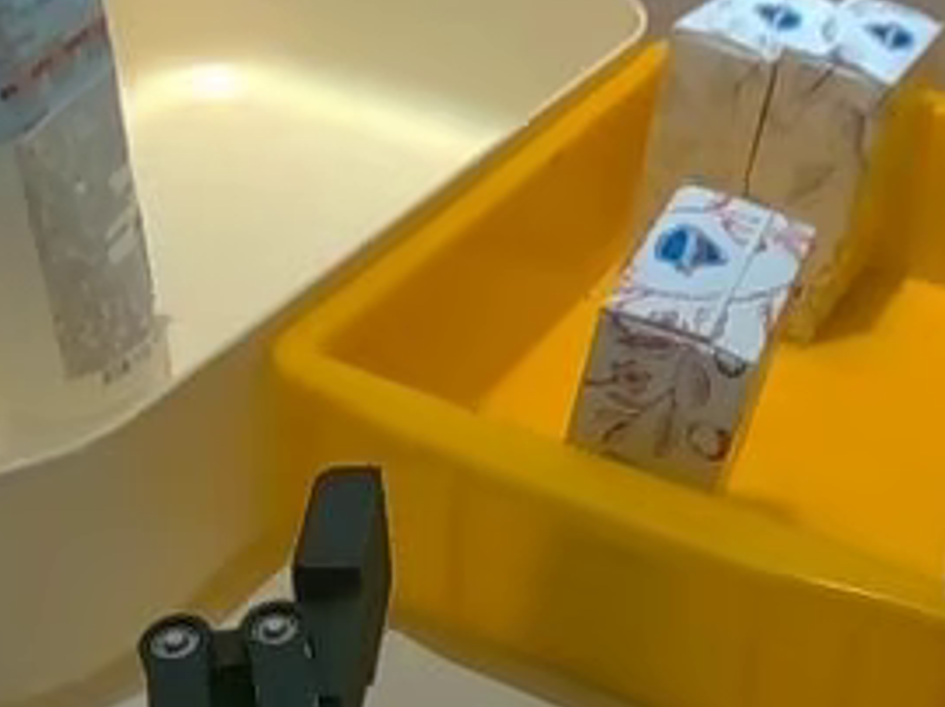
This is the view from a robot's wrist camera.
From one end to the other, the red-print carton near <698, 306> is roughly 68 millimeters.
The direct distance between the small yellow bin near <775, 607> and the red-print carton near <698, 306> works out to 64 millimeters.
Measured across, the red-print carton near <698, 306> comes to 34 millimeters.
